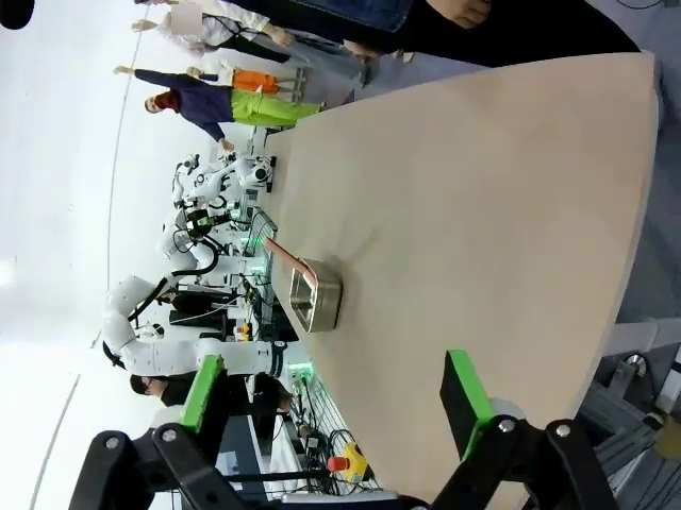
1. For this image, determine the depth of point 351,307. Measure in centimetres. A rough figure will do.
70 cm, roughly.
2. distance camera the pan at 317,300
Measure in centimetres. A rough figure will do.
Roughly 72 cm from the viewpoint.
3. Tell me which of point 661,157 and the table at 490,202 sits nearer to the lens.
The table at 490,202, I think.
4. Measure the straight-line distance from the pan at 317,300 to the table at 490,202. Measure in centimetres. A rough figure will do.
My estimate is 41 cm.
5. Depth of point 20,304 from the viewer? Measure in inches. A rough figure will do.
Looks like 176 in.
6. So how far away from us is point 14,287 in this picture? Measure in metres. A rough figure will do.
Estimated at 4.39 m.
